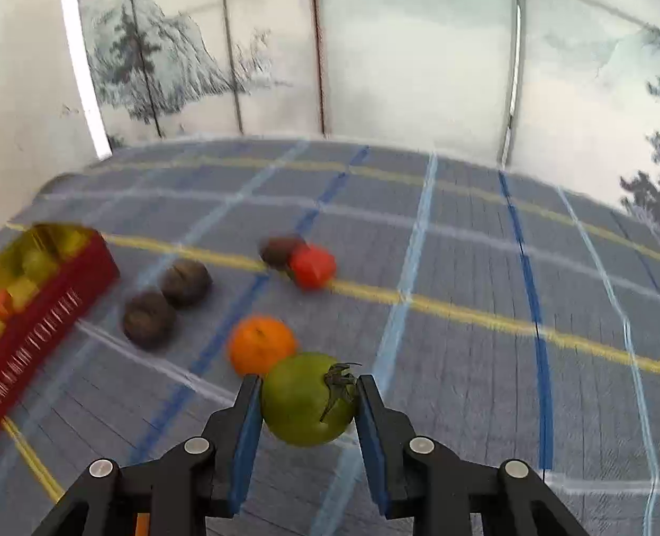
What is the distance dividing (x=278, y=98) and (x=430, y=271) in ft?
3.016

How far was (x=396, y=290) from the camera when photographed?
23.2 cm

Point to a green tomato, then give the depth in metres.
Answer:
[309, 399], 0.098 metres

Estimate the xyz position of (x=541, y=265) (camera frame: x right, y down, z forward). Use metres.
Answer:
(0.196, -0.007, 0.256)

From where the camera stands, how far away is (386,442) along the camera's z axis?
0.247ft

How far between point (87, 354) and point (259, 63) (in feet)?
3.434

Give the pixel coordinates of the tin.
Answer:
(26, 321)

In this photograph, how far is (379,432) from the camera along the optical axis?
8.0 cm

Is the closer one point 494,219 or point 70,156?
point 494,219

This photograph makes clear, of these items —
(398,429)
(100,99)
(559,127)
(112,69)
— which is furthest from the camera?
(100,99)

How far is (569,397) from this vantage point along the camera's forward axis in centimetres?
15.3

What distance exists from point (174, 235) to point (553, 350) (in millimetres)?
346

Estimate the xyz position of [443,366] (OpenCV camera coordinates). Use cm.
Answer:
(6.9, 5.7, 17.9)

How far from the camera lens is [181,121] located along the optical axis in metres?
1.247

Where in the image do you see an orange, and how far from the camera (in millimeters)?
(261, 344), 163 millimeters

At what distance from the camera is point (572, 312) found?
20.9cm

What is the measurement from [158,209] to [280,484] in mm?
342

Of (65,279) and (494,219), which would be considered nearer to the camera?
(65,279)

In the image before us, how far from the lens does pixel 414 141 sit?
797mm

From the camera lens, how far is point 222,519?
111 millimetres
